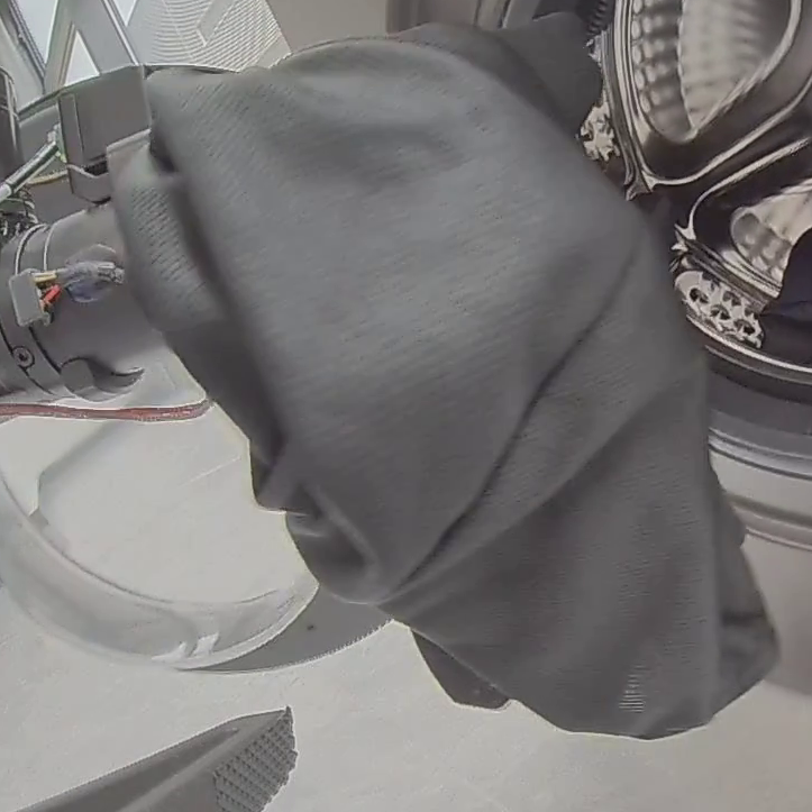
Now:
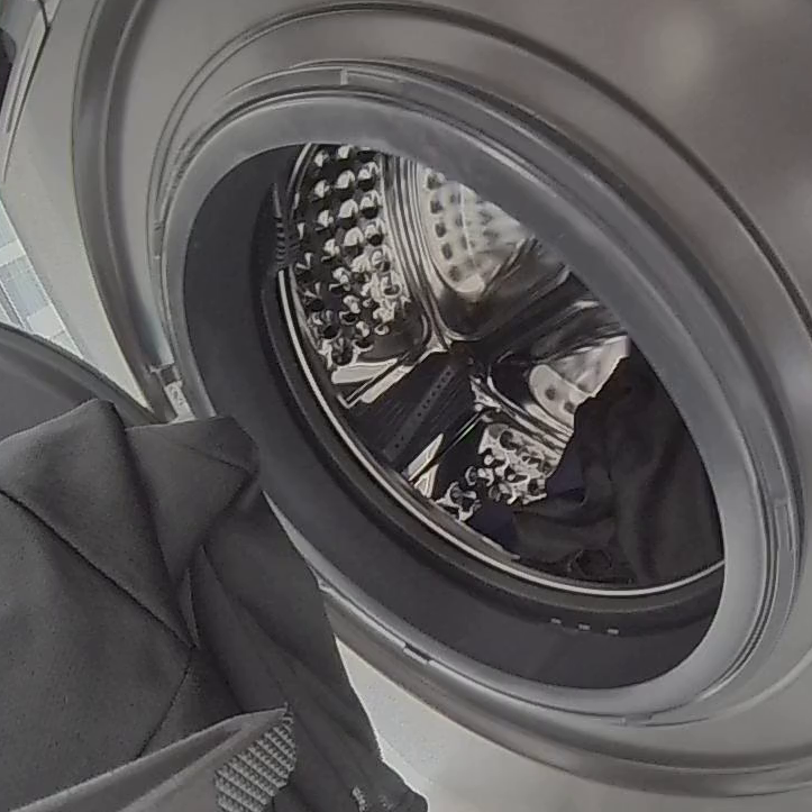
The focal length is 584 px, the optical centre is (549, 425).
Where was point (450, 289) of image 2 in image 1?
[658, 134]
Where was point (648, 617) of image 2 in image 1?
out of view
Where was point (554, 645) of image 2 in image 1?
out of view
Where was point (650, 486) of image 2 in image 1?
out of view
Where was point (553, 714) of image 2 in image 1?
out of view
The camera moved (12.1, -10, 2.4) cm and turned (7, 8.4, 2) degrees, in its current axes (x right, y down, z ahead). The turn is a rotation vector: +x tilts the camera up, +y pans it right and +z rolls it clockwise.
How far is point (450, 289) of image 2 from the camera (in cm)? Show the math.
Same point in image 1: (658, 134)
Lens distortion: too large to triangulate
Depth ≈ 56.2 cm
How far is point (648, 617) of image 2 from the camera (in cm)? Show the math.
Same point in image 1: out of view, so can't triangulate
Depth ≈ 31.4 cm
